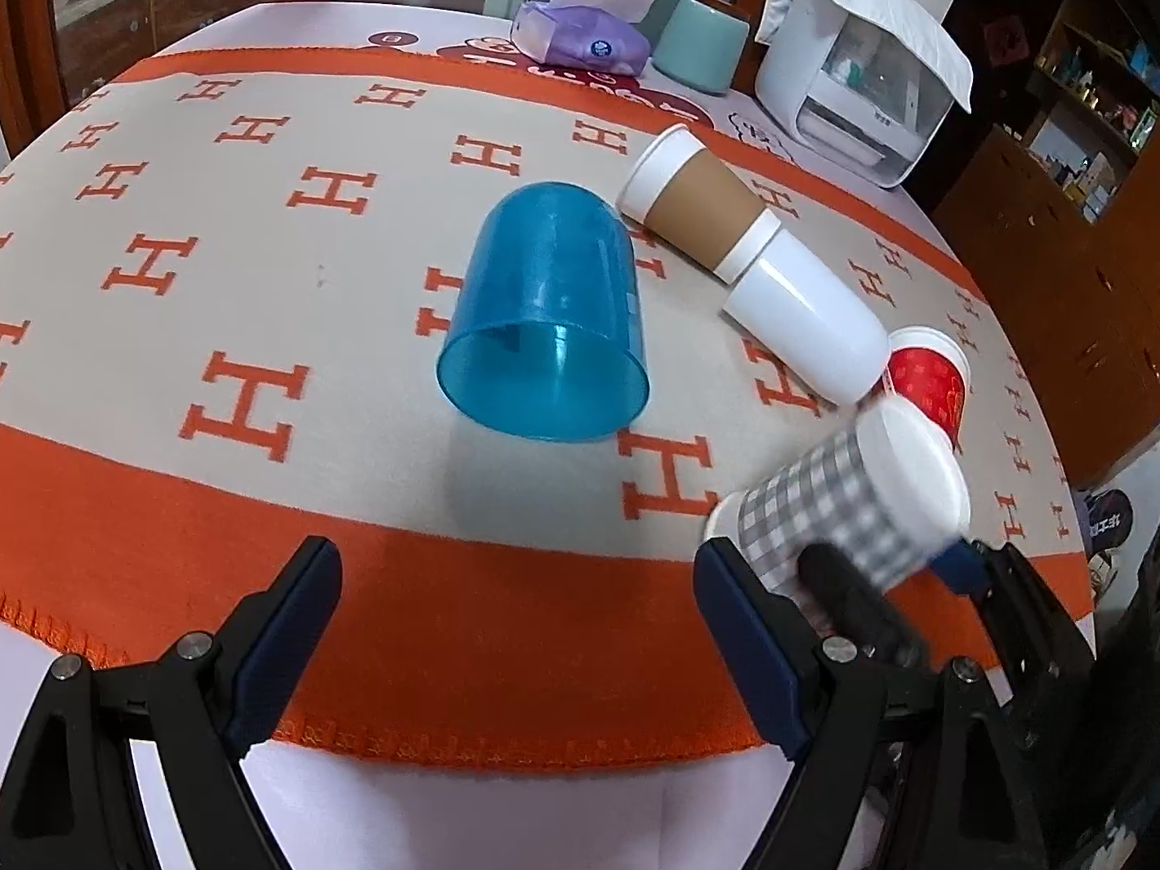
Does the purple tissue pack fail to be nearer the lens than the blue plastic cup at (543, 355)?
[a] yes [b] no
[a]
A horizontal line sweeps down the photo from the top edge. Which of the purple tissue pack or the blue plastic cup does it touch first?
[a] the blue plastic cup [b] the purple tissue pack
[b]
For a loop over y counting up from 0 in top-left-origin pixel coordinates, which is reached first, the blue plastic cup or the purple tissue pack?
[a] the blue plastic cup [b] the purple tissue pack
[b]
